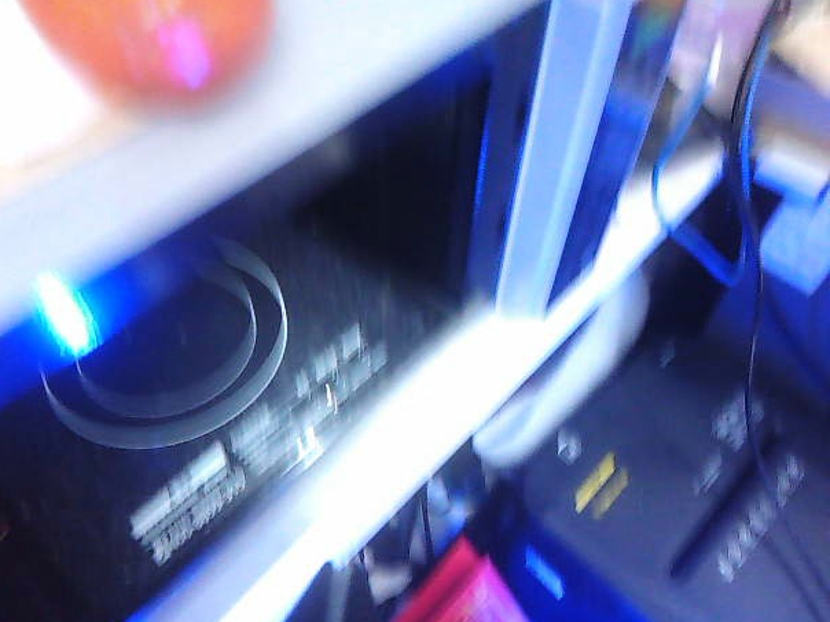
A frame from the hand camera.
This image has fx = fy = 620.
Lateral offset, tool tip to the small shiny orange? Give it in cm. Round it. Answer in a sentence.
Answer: The arm's lateral step to align the jaws with the small shiny orange is 6 cm left.
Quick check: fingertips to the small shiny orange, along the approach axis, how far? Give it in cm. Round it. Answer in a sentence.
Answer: The small shiny orange lies ahead of the gripper tips, along the gripper axis, by 13 cm.
